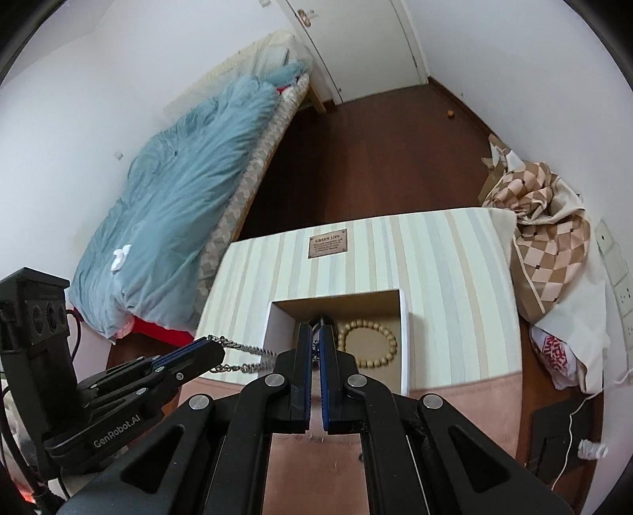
what depth is the spot at pixel <417, 114> at

around 52 inches

How far back from the lens is the spot at pixel <351, 193>?

around 46 inches

what is distance of the spot at pixel <387, 224> to the camera

around 16 inches

what depth is the spot at pixel <498, 199> at

around 20 inches

Hey, which is nearer the camera, the spot at pixel <200, 84> or the spot at pixel <168, 258>?

the spot at pixel <168, 258>

